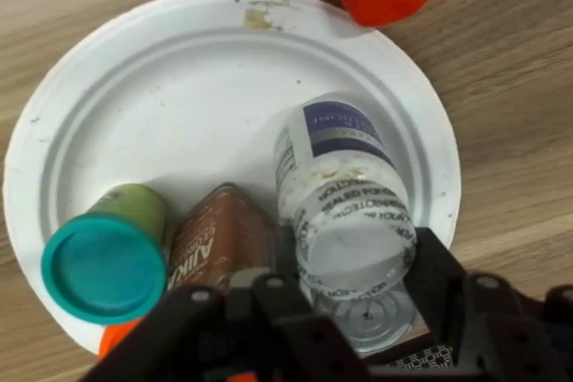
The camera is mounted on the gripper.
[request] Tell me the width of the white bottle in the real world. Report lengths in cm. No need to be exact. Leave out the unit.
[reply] 4
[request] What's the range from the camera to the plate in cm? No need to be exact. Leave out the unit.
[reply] 23
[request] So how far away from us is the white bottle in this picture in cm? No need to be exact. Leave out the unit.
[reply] 16
